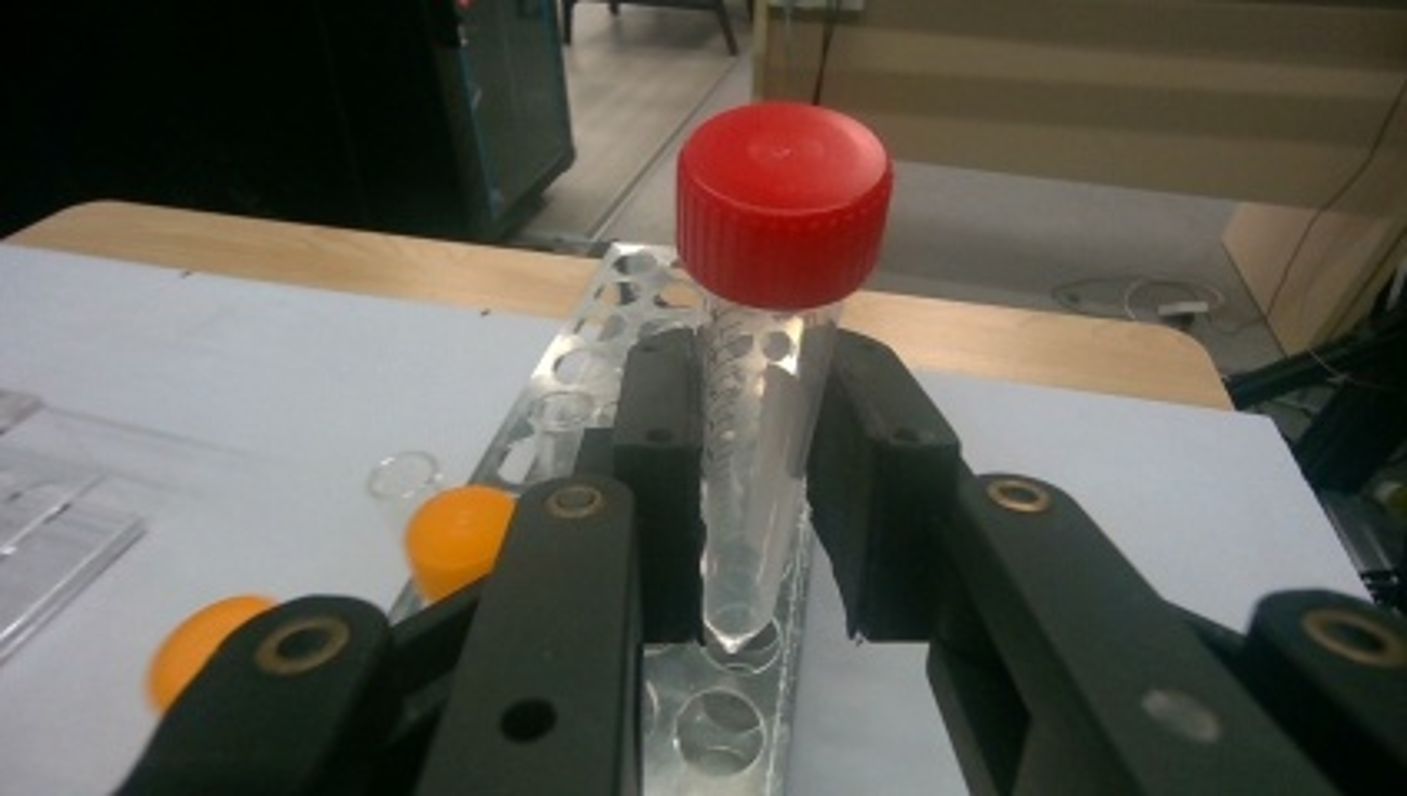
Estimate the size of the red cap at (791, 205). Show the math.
True span ≈ 1.8 cm
Opposite edges: (678, 205), (887, 205)
Span in the image = 887 - 678 = 209 px
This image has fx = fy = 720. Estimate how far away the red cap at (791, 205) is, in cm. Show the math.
Depth = focal length · true span / span in the image = 720 · 1.8 / 209 = 6.2 cm
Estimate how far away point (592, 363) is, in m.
0.25
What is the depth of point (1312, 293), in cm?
140.8
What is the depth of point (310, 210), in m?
1.41
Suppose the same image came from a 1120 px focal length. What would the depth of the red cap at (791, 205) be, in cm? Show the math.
Depth = focal length · true span / span in the image = 1120 · 1.8 / 209 = 9.6 cm
